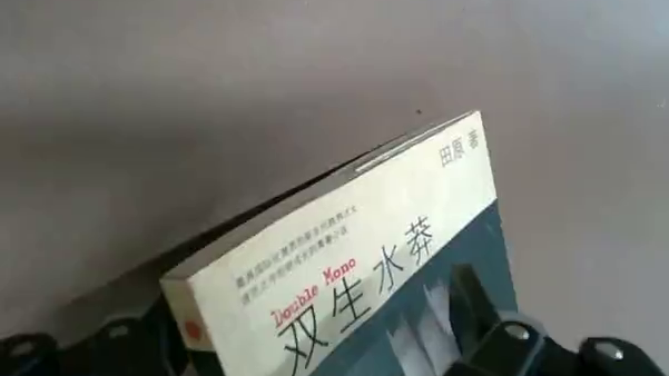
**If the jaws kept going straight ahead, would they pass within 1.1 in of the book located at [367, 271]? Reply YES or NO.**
YES

